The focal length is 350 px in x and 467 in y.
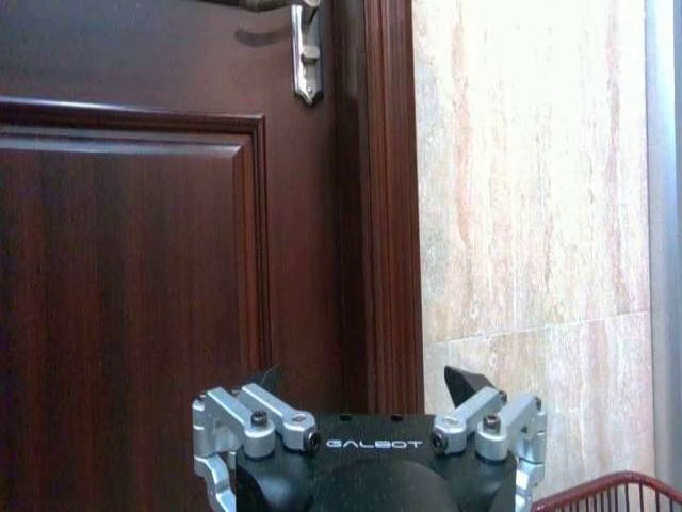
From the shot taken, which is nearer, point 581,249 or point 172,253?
point 172,253

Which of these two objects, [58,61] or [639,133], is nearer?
[58,61]

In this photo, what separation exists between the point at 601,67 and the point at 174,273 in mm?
752

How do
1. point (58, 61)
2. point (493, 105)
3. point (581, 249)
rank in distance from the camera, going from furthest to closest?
point (581, 249) > point (493, 105) > point (58, 61)

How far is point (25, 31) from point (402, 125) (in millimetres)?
487

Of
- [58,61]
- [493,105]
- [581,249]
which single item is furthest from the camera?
[581,249]

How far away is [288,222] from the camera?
546mm

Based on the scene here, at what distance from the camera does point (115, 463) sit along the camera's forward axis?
0.486m

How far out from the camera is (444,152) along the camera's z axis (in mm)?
518

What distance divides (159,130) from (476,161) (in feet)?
1.527

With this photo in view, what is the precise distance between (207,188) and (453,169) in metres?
0.365

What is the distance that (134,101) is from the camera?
481mm

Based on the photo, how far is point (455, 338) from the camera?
1.724 feet

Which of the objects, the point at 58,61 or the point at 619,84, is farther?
the point at 619,84

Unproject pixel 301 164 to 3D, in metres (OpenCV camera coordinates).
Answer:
(-0.067, -0.113, 0.552)

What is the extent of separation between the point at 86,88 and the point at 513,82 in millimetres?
618

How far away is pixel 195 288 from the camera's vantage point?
1.672 feet

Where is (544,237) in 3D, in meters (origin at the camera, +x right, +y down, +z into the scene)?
(0.330, -0.028, 0.572)

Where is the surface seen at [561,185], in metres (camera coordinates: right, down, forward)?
(0.365, -0.094, 0.582)

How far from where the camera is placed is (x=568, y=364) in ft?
1.928

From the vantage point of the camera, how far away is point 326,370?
556mm

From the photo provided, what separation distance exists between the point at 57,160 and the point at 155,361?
23.3cm

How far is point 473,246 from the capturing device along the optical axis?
53.4 centimetres
